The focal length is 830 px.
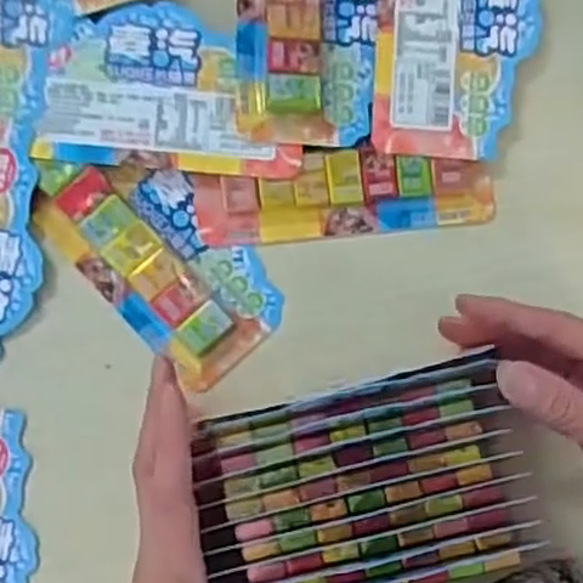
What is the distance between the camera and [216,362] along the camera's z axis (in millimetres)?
414

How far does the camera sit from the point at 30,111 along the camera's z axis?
0.433 meters

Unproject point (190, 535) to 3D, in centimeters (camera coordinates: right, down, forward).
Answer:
(-4.1, 10.0, 33.7)

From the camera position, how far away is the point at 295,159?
42.2 cm

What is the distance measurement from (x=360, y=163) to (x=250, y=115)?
0.056m

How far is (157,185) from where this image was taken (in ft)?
1.423

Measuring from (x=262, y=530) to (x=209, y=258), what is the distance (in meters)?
0.139

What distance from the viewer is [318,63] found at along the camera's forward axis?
423mm

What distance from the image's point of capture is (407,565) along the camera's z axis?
35.6 cm

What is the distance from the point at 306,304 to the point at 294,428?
74 mm

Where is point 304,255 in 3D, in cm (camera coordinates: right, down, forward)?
(0.8, -1.6, 42.3)

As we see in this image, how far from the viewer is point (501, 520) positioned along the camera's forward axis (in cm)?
35.8

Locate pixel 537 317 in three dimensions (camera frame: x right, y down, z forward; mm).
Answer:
(108, 12, 354)

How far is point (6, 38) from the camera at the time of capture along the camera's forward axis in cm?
43.9

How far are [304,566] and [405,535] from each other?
0.048 metres

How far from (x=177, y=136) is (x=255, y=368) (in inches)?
4.58

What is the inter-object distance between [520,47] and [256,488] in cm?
25.2

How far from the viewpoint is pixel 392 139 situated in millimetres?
419
